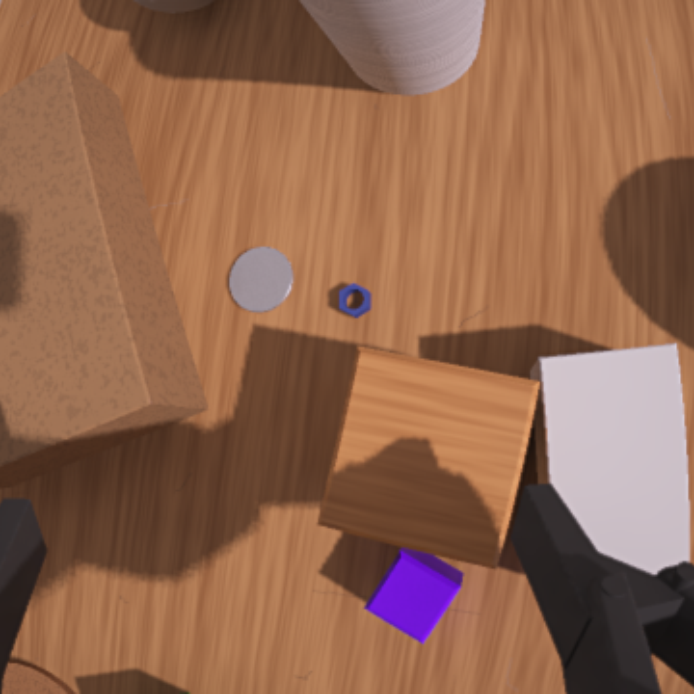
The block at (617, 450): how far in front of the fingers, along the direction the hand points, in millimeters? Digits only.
25
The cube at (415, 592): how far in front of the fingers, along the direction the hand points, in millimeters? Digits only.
29
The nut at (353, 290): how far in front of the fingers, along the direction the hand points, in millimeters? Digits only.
103
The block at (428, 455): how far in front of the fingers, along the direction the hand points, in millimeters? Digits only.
31
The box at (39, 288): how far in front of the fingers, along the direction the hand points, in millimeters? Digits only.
102
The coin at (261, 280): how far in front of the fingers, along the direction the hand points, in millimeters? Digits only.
117
